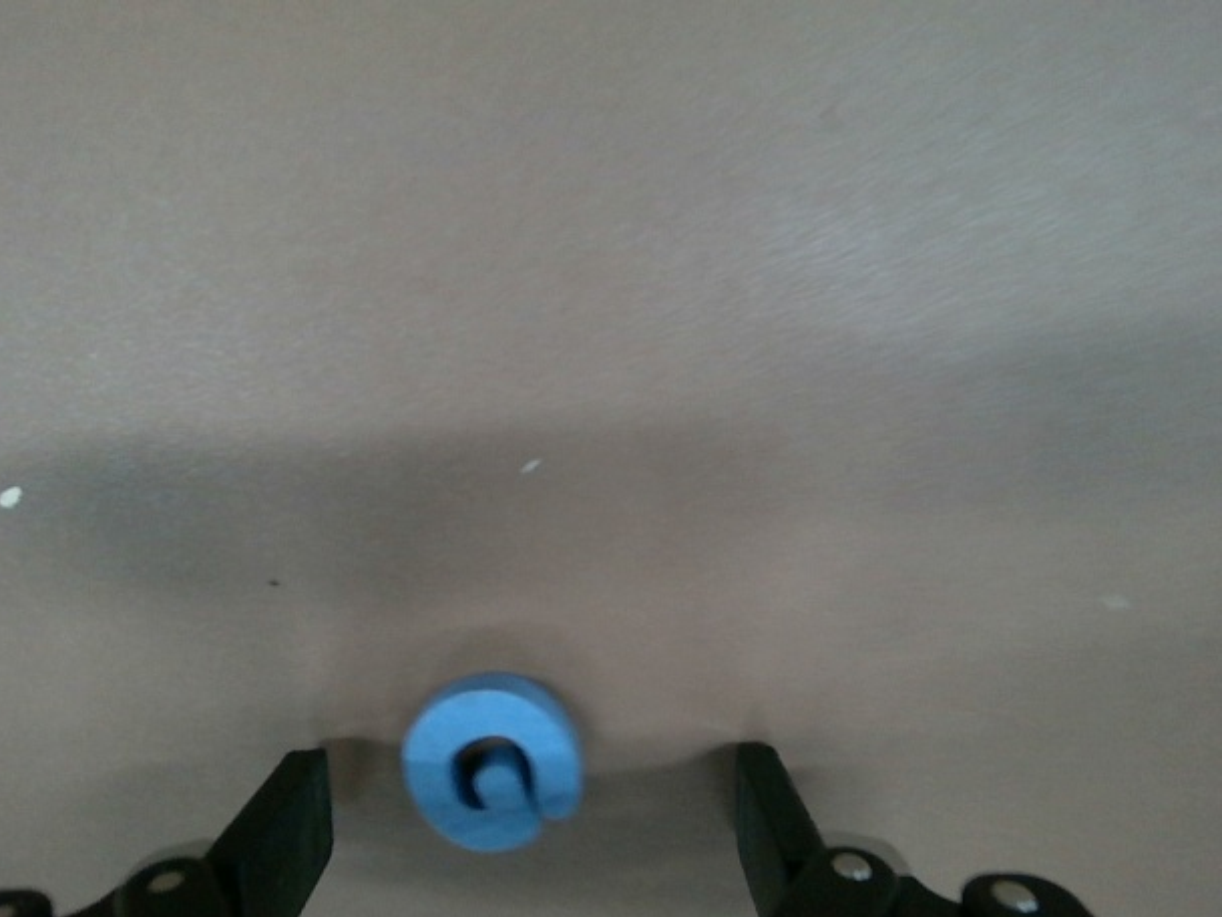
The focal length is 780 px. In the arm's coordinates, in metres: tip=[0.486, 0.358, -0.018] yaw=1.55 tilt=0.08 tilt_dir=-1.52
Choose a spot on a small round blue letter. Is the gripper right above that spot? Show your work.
Small round blue letter: at (493, 763)
Where the gripper would land: (532, 769)
Error right in the picture ~ -0.004 m
Error up in the picture ~ 0.011 m
Picture right, in the arm's axes = (cos(yaw), sin(yaw)) = (cos(1.55), sin(1.55)) = (0.021, 1.000)
Picture up, in the arm's axes = (-sin(yaw), cos(yaw)) = (-1.000, 0.021)
Move = error right * picture right + error up * picture up = -0.004 * (0.021, 1.000) + 0.011 * (-1.000, 0.021) = (-0.011, -0.004) m
New position = tip + move = (0.486, 0.358) + (-0.011, -0.004) = (0.475, 0.354) m
Length of the move = sqrt((-0.011)**2 + (-0.004)**2) = 0.012 m
Lined up (within 0.02 m)? 0.012 < 0.02, so yes
